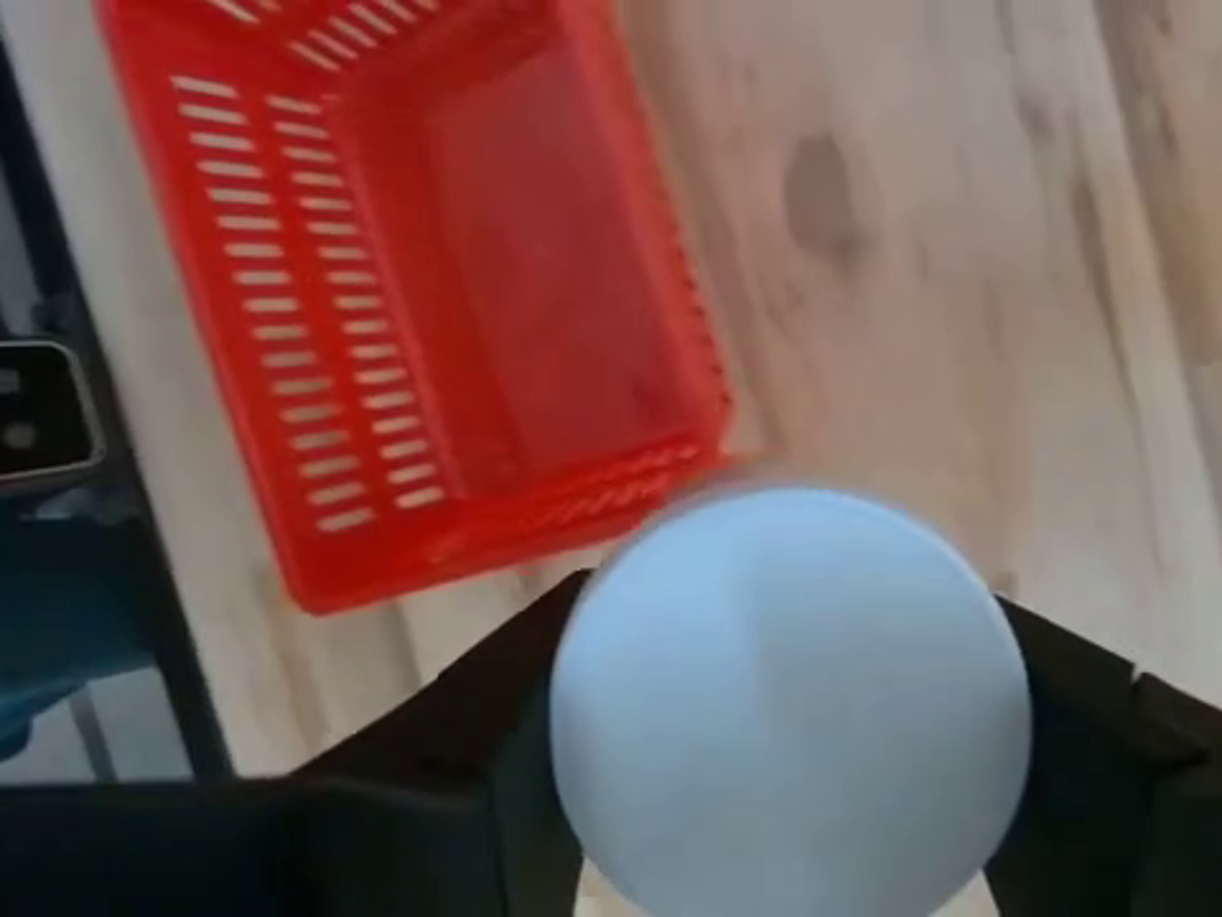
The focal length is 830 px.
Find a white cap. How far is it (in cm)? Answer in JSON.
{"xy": [793, 722], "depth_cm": 7.4}
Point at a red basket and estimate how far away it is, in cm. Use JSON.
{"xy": [403, 156], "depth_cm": 22.4}
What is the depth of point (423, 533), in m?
0.205
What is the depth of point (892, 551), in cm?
7.3
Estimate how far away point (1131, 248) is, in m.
0.174
